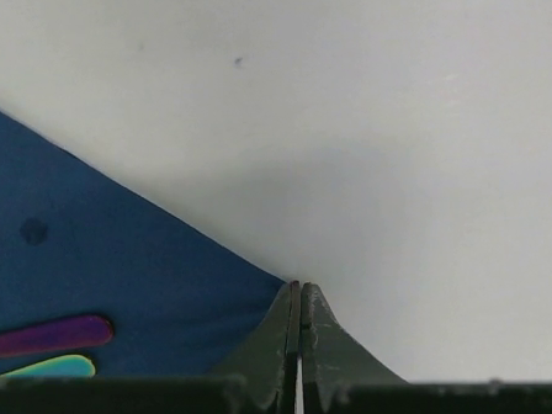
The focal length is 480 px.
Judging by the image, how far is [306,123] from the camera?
0.140 meters

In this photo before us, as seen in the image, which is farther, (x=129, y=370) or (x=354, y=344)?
(x=129, y=370)

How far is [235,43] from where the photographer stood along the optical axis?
13.6 centimetres

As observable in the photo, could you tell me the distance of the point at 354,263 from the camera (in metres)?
0.151

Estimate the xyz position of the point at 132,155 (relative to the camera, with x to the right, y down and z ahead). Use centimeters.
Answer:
(-4.3, -1.5, 14.9)

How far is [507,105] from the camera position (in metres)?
0.132

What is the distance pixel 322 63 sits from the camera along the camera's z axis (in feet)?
0.443

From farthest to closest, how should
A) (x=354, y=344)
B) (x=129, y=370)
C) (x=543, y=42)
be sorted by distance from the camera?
(x=129, y=370) → (x=543, y=42) → (x=354, y=344)

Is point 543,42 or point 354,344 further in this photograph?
point 543,42

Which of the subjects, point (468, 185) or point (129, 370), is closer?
point (468, 185)

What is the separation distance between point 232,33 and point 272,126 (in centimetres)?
2.7

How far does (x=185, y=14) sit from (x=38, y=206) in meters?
0.075

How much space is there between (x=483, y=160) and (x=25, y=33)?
0.135m

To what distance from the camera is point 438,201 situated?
142 mm

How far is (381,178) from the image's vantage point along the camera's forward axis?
0.142 meters

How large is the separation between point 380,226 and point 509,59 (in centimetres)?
5.8

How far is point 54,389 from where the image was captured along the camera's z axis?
35 millimetres

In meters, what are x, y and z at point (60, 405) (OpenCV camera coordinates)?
(-0.015, 0.014, 0.034)

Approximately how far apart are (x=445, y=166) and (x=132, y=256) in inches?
3.97

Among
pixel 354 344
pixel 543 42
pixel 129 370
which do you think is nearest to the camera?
pixel 354 344

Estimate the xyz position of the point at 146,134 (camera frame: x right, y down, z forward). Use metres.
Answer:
(-0.038, -0.021, 0.147)

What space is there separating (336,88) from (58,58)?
8.0cm

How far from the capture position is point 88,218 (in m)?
0.155
